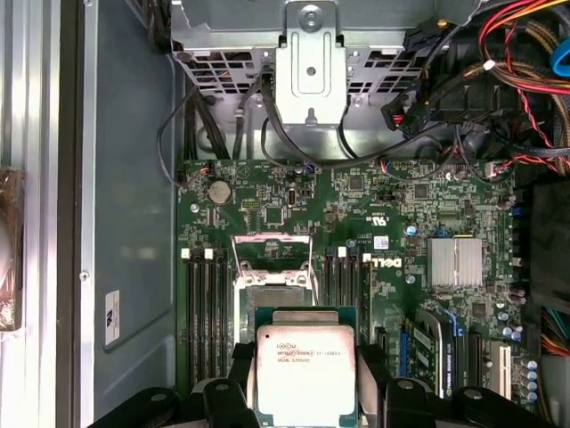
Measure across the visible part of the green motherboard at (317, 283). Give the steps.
True span ≈ 29.9 cm
Edges: (177, 283), (509, 283)
Apparent span = 509 - 177 = 332 px
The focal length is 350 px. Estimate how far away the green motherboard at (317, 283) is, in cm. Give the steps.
Depth = focal length * true span / apparent span = 350 * 29.9 / 332 = 31.5 cm
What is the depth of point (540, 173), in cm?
28.3
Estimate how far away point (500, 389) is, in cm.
30.1
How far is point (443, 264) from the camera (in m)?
0.306
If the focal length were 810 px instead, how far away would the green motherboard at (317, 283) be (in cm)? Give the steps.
Depth = focal length * true span / apparent span = 810 * 29.9 / 332 = 72.9 cm
